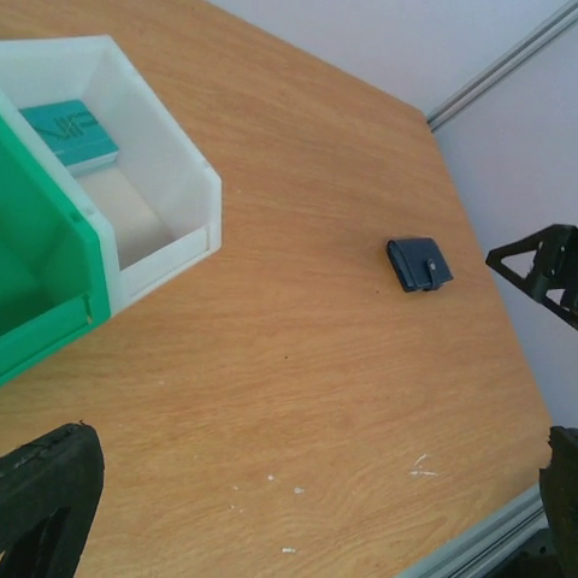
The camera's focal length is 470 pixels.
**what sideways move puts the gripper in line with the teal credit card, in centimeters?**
20.2 left

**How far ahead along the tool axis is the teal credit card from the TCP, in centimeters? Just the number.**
30.7

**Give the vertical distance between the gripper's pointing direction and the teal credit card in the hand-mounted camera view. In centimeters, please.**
2.5 up

